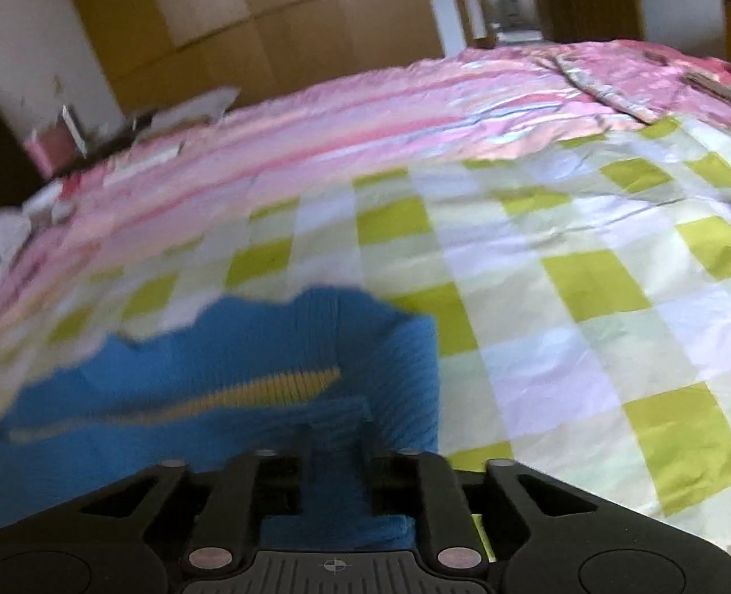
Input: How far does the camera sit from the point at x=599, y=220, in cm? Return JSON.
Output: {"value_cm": 27.8}
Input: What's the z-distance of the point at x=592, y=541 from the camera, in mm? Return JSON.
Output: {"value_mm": 54}
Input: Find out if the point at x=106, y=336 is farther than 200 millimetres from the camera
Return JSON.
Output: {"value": true}
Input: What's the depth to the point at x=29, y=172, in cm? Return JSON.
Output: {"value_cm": 107.0}
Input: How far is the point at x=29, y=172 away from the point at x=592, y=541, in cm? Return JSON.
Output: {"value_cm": 162.7}
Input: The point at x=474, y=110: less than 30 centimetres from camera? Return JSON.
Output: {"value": false}
